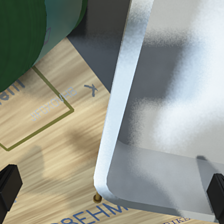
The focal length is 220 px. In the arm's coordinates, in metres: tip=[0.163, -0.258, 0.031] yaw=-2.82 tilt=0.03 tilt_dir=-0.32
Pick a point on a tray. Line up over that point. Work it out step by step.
Tray: at (196, 107)
Going straight down, the gripper lands at: (119, 138)
Error right in the picture ≈ 0.047 m
Error up in the picture ≈ 0.031 m
Picture right, in the arm's axes = (cos(yaw), sin(yaw)) = (cos(-2.82), sin(-2.82)) = (-0.949, -0.316)
Picture up, in the arm's axes = (-sin(yaw), cos(yaw)) = (0.316, -0.949)
Move = error right × picture right + error up × picture up = 0.047 × (-0.949, -0.316) + 0.031 × (0.316, -0.949) = (-0.035, -0.044) m
New position = tip + move = (0.163, -0.258) + (-0.035, -0.044) = (0.128, -0.302) m
Length of the move = √((-0.035)² + (-0.044)²) = 0.056 m
Lined up before the move (within 0.02 m)? 0.056 ≥ 0.02, so no
